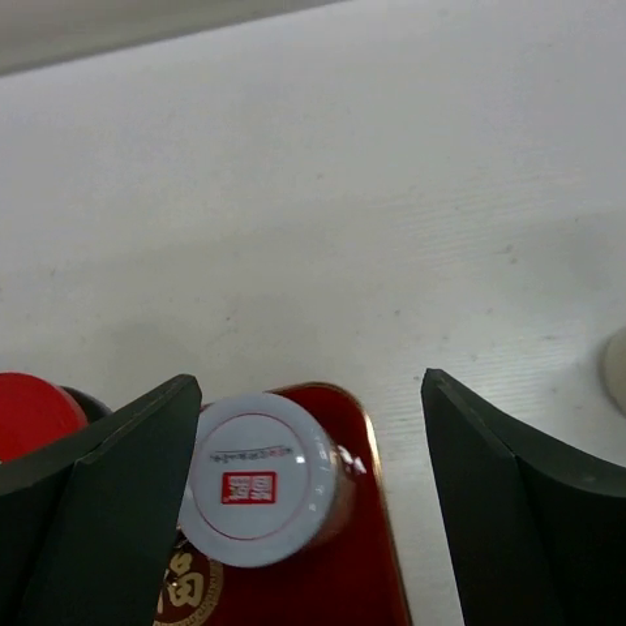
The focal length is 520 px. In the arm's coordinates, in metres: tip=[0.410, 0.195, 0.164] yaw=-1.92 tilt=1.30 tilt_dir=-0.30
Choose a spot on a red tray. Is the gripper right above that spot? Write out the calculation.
Red tray: pixel (343, 581)
Going straight down, the gripper lands at: (358, 454)
Offset right in the image ~ -0.011 m
Offset up in the image ~ -0.059 m
Image right, in the arm's axes = (cos(yaw), sin(yaw)) = (cos(-1.92), sin(-1.92)) = (-0.342, -0.940)
Image up, in the arm's axes = (-sin(yaw), cos(yaw)) = (0.940, -0.342)
Move = offset right * image right + offset up * image up = -0.011 * (-0.342, -0.940) + (-0.059) * (0.940, -0.342) = (-0.052, 0.031) m
Target = tip + move = (0.410, 0.195) + (-0.052, 0.031) = (0.358, 0.226) m
Distance to move = sqrt((-0.052)**2 + 0.031**2) = 0.061 m
Lined up (within 0.02 m)? 0.061 >= 0.02, so no
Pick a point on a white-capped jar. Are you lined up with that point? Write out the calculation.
White-capped jar: pixel (268, 496)
Going straight down, the gripper lands at: (358, 454)
Offset right in the image ~ -0.023 m
Offset up in the image ~ -0.027 m
Image right, in the arm's axes = (cos(yaw), sin(yaw)) = (cos(-1.92), sin(-1.92)) = (-0.342, -0.940)
Image up, in the arm's axes = (-sin(yaw), cos(yaw)) = (0.940, -0.342)
Move = offset right * image right + offset up * image up = -0.023 * (-0.342, -0.940) + (-0.027) * (0.940, -0.342) = (-0.018, 0.031) m
Target = tip + move = (0.410, 0.195) + (-0.018, 0.031) = (0.392, 0.226) m
Distance to move = sqrt((-0.018)**2 + 0.031**2) = 0.036 m
Lined up (within 0.02 m)? 0.036 >= 0.02, so no
